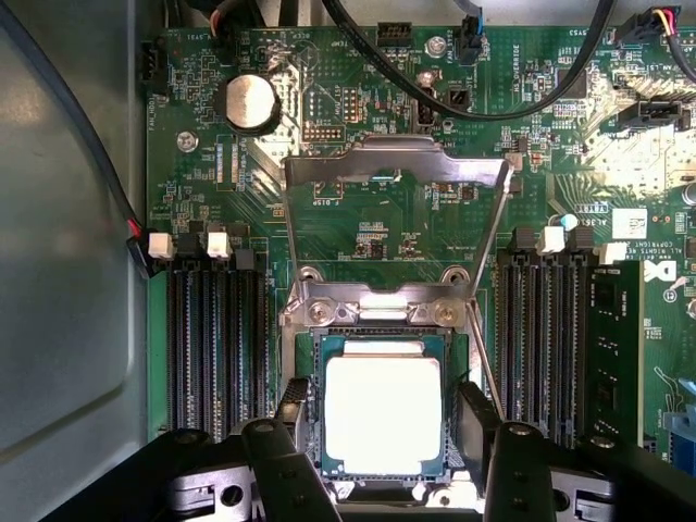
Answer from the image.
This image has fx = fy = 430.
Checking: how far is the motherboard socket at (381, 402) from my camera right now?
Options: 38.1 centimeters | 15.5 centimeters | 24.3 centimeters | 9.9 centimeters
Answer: 15.5 centimeters
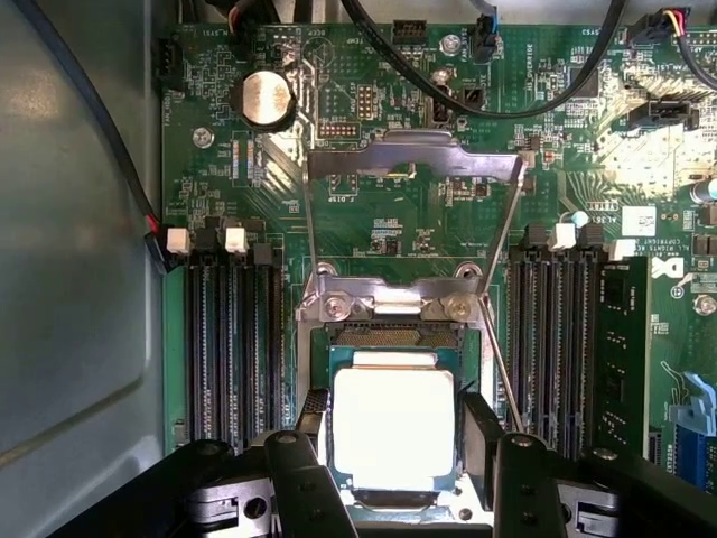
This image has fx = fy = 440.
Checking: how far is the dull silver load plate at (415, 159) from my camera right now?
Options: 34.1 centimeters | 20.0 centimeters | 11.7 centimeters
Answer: 11.7 centimeters
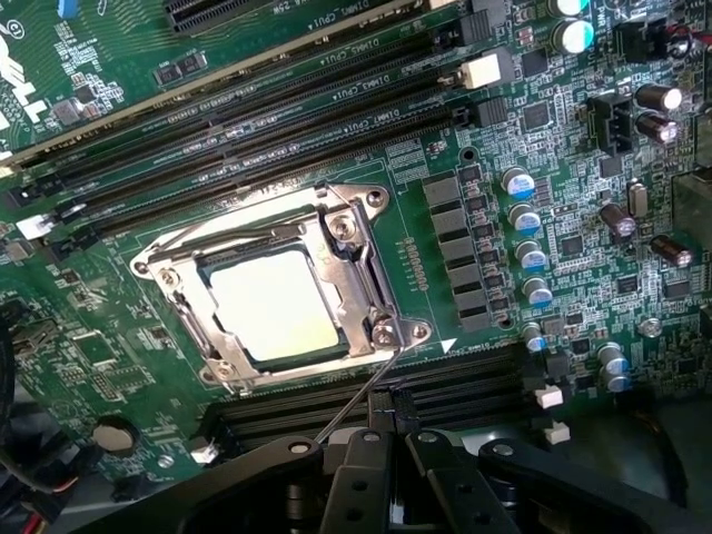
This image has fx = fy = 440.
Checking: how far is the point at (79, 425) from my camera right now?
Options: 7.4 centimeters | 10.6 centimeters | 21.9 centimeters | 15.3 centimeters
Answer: 21.9 centimeters
